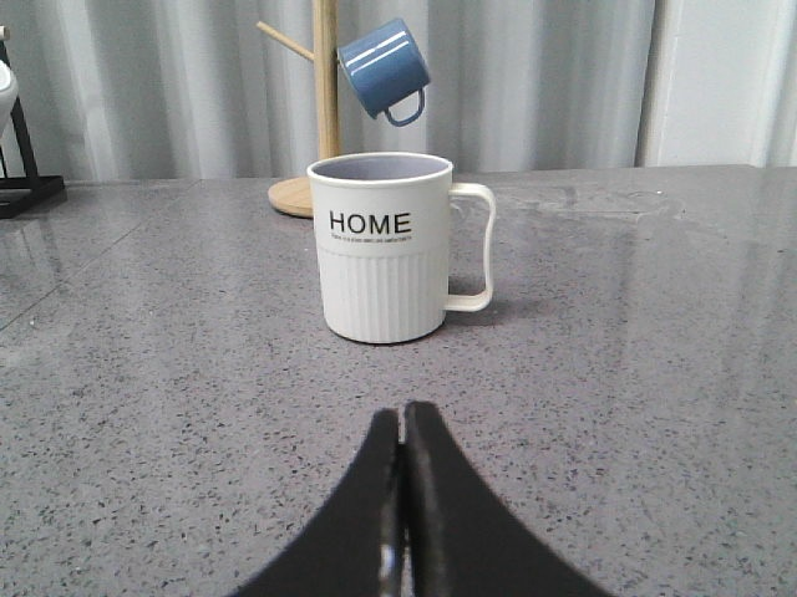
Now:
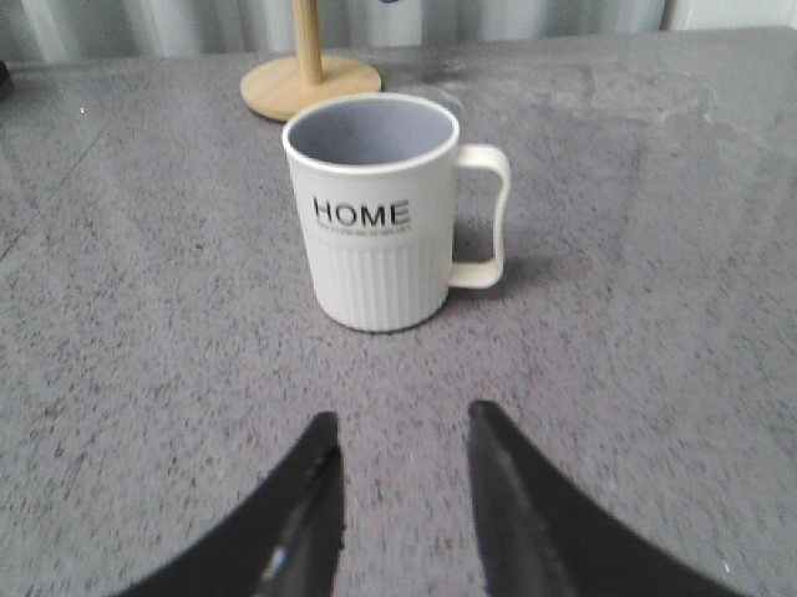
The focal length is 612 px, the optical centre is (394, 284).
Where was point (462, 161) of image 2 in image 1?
[455, 190]
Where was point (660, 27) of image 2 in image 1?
[634, 165]
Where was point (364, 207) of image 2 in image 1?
[372, 215]
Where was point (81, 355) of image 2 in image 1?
[109, 357]
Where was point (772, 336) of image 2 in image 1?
[739, 351]
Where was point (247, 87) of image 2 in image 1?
[274, 192]
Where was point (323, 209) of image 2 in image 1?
[337, 220]
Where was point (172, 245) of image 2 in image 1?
[198, 290]
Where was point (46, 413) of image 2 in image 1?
[74, 394]
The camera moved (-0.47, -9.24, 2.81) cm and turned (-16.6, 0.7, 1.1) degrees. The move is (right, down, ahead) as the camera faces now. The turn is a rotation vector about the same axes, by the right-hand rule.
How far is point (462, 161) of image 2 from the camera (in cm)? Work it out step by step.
Same point in image 1: (455, 190)
Lens distortion: small
Corrected for the turn = (455, 190) rotated by (16.6, -0.7, -1.1) degrees = (449, -7)
Disparity in y = -7 - 161 = -168 px
Pixels from centre = -7 - 284 = -291 px
Depth = (focal length * move down - pixels from centre * move ahead) / disparity = (612 * (-9.24) - (-291) * 2.81) / (-168) = (-5654.88 - (-817.71)) / (-168) = -4837.17 / (-168) = 28.8 cm
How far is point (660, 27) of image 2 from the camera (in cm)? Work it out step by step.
Same point in image 1: (634, 165)
Lens distortion: small
Corrected for the turn = (634, 165) rotated by (16.6, -0.7, -1.1) degrees = (646, -40)
Disparity in y = -40 - 27 = -67 px
Pixels from centre = -40 - 284 = -324 px
Depth = (focal length * move down - pixels from centre * move ahead) / disparity = (612 * (-9.24) - (-324) * 2.81) / (-67) = (-5654.88 - (-910.44)) / (-67) = -4744.44 / (-67) = 70.8 cm
